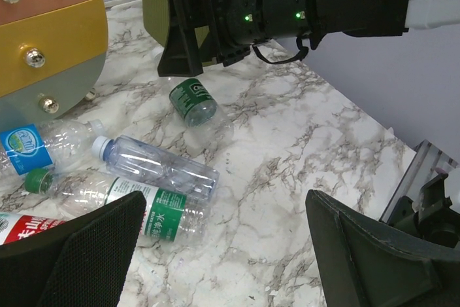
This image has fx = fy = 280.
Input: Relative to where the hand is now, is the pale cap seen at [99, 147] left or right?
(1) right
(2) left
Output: 2
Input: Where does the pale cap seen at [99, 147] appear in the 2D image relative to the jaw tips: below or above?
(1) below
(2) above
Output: 2
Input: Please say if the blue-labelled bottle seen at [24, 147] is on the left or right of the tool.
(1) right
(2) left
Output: 2
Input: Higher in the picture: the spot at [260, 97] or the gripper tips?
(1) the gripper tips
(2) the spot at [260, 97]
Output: 2
